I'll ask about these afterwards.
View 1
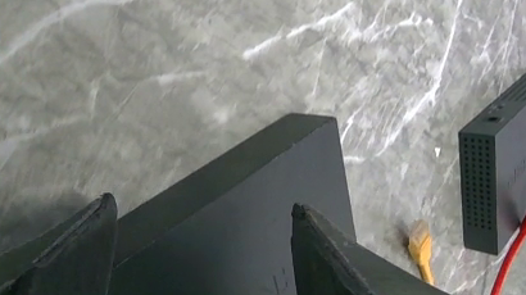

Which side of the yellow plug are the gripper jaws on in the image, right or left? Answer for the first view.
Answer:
left
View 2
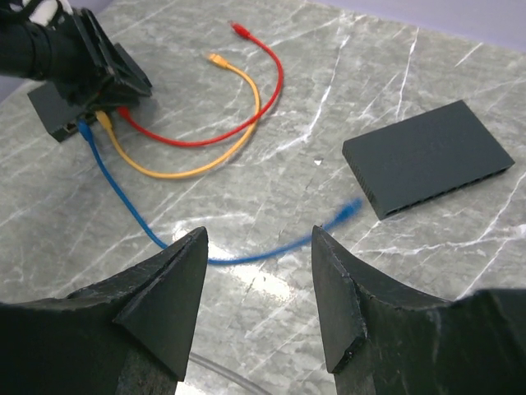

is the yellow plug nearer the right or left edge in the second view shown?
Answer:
left
